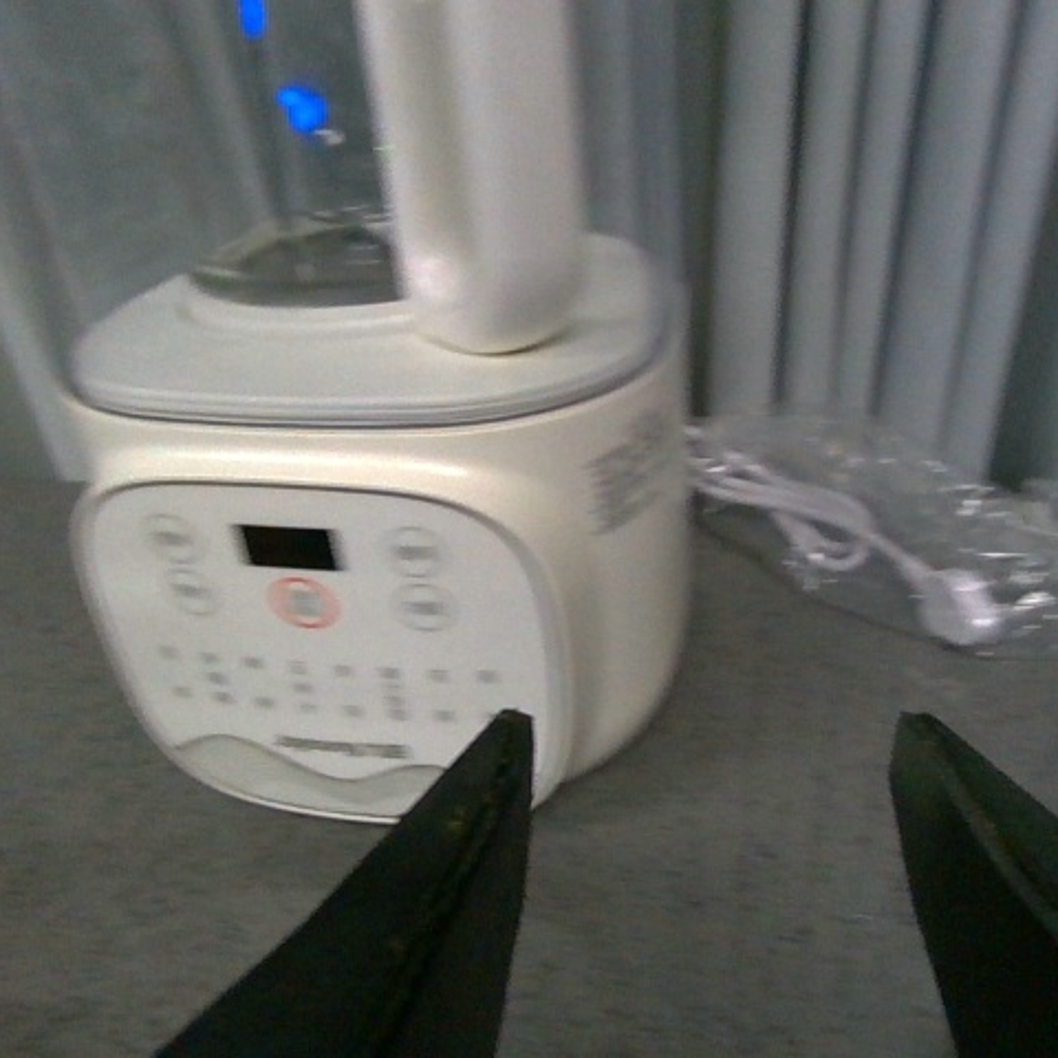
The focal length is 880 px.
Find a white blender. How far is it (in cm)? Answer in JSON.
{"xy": [378, 519], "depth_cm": 23.4}
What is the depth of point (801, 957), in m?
0.277
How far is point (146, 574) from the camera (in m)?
0.258
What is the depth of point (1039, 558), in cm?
40.4
